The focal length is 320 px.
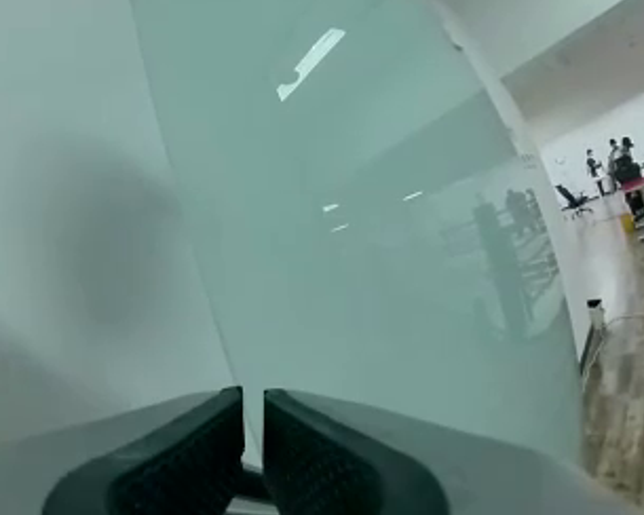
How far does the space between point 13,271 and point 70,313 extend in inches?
2.04

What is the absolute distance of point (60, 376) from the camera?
166 millimetres

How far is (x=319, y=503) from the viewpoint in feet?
0.261

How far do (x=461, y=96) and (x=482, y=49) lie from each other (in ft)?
7.093

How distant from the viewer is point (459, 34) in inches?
77.21

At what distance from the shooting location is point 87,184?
0.653 ft

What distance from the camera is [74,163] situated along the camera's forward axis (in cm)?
19.5

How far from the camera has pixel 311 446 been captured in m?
0.082

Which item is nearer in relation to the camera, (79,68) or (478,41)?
(79,68)

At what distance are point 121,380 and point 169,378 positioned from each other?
0.036 m

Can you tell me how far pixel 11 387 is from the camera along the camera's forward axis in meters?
0.143

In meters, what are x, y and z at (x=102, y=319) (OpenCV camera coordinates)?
(-0.153, 0.048, 0.191)

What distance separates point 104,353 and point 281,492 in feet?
0.552

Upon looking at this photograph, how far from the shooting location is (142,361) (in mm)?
204

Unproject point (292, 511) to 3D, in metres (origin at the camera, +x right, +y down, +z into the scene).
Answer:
(-0.006, 0.082, 0.089)

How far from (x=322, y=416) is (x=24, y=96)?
12.42 inches

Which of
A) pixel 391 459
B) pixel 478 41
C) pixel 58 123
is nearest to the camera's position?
pixel 391 459

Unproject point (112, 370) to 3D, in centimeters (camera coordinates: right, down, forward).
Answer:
(-14.3, 8.4, 18.9)

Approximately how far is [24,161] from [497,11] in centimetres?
299.8

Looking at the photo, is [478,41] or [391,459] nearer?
[391,459]

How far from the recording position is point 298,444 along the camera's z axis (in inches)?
3.42

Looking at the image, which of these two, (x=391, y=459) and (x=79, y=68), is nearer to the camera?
(x=391, y=459)

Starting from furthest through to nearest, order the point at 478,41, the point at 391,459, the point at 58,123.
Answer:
the point at 478,41
the point at 58,123
the point at 391,459
